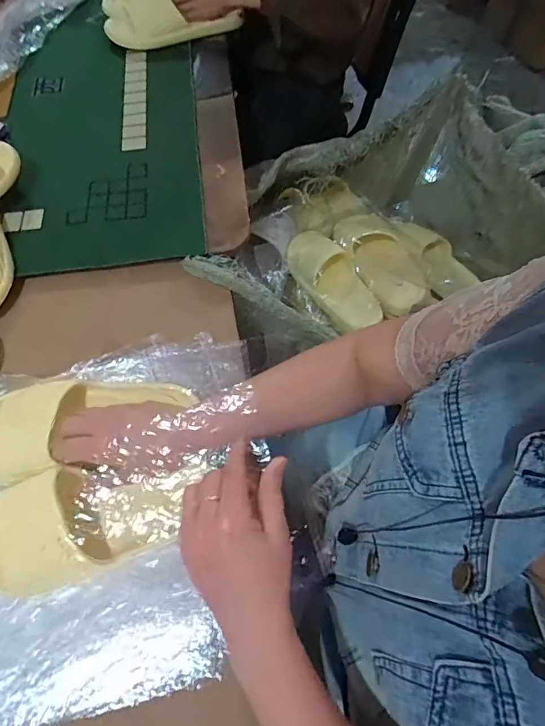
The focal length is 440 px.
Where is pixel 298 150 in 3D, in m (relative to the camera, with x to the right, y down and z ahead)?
(0.050, -0.413, 0.836)

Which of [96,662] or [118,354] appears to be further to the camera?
[118,354]

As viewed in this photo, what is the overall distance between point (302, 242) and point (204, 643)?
647 millimetres

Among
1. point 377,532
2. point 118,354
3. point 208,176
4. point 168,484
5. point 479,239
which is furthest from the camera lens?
point 479,239

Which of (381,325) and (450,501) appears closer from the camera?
(450,501)

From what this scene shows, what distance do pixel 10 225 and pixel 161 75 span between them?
423mm

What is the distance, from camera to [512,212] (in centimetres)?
71.1

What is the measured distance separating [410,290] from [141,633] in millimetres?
624

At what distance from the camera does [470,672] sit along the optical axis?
252mm

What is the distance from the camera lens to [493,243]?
0.771 metres

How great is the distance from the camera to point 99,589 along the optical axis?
0.433 metres

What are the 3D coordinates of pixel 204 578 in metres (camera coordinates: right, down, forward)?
(-0.050, 0.155, 0.327)

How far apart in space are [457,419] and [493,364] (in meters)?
0.041

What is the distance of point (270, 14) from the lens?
0.814m

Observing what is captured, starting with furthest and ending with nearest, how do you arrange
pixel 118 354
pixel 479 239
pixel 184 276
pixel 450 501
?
pixel 479 239, pixel 184 276, pixel 118 354, pixel 450 501

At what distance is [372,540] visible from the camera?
1.137ft

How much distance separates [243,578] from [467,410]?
195mm

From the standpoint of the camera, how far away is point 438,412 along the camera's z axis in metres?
0.296

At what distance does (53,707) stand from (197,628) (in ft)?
0.439

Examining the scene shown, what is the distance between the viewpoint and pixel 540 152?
2.508 feet

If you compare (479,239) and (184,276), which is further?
(479,239)

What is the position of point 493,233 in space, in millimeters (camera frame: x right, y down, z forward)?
(381, -225, 765)

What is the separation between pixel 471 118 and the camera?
2.368 ft
